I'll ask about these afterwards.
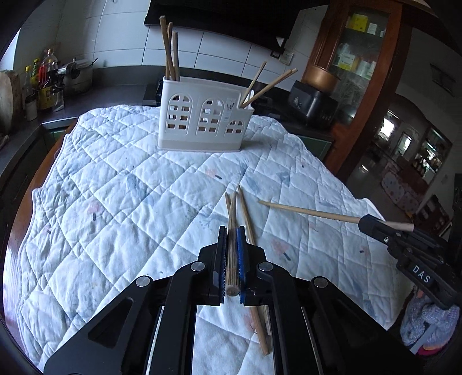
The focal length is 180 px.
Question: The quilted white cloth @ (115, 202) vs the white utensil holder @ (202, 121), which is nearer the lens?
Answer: The nearer one is the quilted white cloth.

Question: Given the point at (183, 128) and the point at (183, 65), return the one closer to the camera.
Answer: It looks like the point at (183, 128) is nearer.

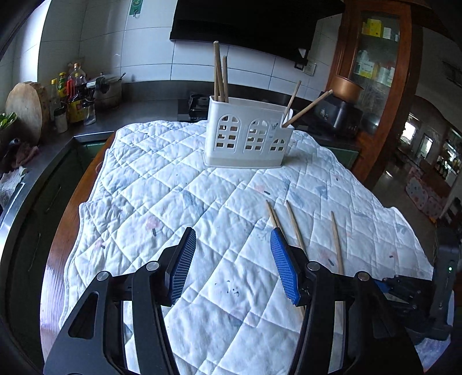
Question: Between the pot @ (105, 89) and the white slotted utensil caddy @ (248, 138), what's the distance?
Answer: Roughly 792 millimetres.

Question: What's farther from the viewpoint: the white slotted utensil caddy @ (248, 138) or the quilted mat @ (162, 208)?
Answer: The white slotted utensil caddy, by depth.

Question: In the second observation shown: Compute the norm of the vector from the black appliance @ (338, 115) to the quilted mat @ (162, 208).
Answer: Best guess: 1057 millimetres.

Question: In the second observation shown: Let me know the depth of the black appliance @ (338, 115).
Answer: 868 millimetres.

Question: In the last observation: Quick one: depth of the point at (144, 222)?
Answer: Roughly 243 millimetres.

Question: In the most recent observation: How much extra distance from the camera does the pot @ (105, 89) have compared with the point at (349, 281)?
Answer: Depth difference is 542 millimetres.

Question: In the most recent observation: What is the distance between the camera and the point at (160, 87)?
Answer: Looks like 890 millimetres.

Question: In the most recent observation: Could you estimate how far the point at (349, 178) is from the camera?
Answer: I'd say 468 millimetres.

